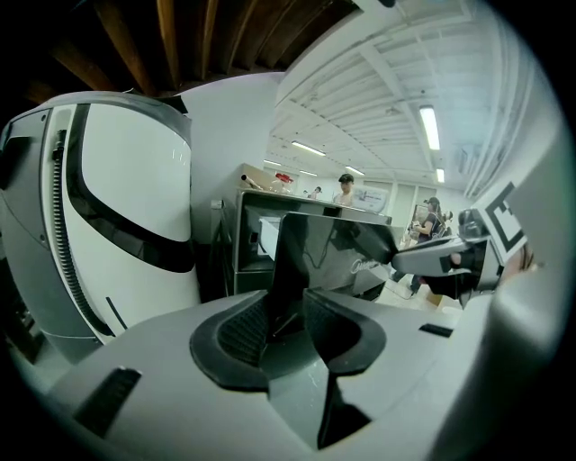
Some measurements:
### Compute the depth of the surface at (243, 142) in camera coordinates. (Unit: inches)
It's about 55 in away.

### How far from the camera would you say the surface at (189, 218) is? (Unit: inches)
Its depth is about 16 in.

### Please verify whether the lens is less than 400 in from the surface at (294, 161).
yes

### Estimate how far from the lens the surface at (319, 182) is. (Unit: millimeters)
Estimated at 6069 mm.

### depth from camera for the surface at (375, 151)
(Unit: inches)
It's about 121 in away.

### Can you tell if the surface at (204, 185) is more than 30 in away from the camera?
yes

